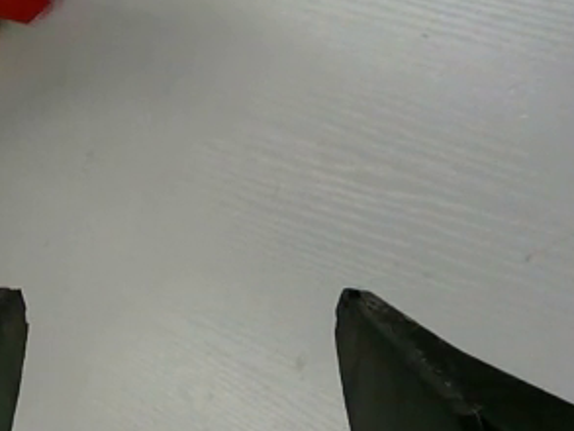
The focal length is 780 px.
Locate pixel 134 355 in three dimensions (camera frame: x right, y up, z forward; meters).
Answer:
(-0.072, -0.066, 0.358)

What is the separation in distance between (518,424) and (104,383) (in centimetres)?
30.8

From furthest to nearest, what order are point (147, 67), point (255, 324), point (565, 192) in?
point (147, 67) → point (255, 324) → point (565, 192)

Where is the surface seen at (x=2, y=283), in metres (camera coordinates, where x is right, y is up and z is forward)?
(-0.151, -0.036, 0.396)

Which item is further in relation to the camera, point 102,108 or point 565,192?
point 102,108

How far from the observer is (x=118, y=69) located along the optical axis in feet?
1.19

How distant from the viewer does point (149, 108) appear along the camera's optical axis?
35.5 cm

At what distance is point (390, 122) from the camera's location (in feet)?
1.01

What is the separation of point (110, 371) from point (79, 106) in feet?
0.43

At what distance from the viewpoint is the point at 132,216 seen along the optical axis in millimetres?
359

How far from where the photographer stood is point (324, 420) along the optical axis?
0.32 m

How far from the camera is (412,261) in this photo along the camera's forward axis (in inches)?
11.93

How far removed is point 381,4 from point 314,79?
0.04 meters

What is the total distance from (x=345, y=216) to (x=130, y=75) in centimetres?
12.7

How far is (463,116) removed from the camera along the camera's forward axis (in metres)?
0.29

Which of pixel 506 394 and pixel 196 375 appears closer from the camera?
pixel 506 394

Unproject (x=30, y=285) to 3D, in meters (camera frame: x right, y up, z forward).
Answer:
(-0.133, -0.036, 0.387)

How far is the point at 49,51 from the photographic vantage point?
0.38m

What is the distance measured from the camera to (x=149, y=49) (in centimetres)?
35.6

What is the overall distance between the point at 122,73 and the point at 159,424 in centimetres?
16.5

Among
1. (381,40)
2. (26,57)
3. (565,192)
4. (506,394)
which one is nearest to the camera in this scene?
(506,394)

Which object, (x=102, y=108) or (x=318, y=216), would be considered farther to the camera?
(x=102, y=108)

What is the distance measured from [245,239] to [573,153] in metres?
0.13
